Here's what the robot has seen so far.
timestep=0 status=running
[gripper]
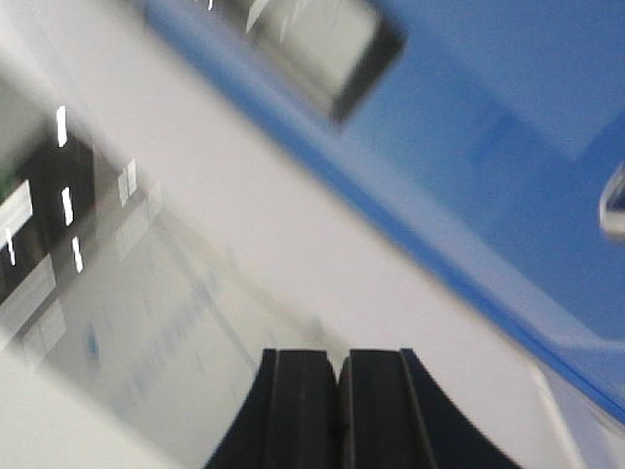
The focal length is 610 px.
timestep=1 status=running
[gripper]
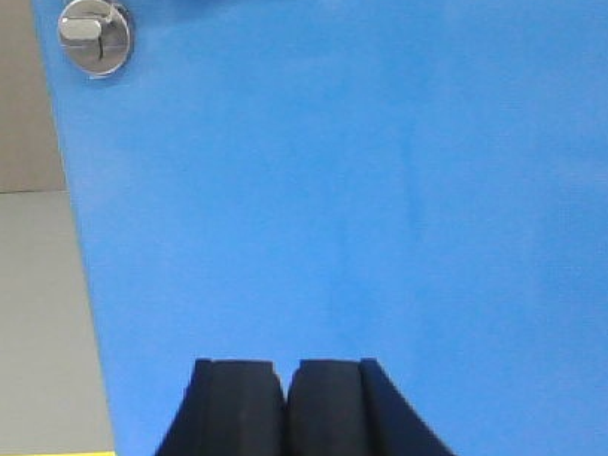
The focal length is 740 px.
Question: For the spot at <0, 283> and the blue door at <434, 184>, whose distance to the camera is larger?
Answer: The spot at <0, 283>.

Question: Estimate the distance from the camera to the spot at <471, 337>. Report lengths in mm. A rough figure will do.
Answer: 585 millimeters.

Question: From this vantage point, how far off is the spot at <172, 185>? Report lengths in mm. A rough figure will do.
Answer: 552 millimeters.

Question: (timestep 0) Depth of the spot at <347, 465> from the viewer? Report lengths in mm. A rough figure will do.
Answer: 84 millimeters.

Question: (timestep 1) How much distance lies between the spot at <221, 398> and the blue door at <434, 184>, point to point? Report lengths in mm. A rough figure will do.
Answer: 450 millimeters.

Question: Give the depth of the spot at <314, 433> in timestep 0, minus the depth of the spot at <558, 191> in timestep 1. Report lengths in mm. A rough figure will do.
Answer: -442 millimeters.

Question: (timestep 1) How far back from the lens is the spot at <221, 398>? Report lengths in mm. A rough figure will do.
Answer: 102 millimeters.

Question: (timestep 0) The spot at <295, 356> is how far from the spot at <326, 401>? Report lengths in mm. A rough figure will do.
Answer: 15 millimeters.

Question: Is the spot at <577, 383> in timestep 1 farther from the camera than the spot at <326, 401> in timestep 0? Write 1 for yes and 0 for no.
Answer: 1

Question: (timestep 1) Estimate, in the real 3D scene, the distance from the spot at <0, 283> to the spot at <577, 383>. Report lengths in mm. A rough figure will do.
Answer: 2124 millimeters.

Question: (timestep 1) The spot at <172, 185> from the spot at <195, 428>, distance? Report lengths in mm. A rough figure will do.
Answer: 467 millimeters.

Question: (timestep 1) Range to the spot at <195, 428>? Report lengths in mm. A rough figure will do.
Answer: 96 millimeters.

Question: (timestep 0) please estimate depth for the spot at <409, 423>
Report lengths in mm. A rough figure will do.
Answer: 91 millimeters.

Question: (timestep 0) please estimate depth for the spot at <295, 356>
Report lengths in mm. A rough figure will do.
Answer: 111 millimeters.

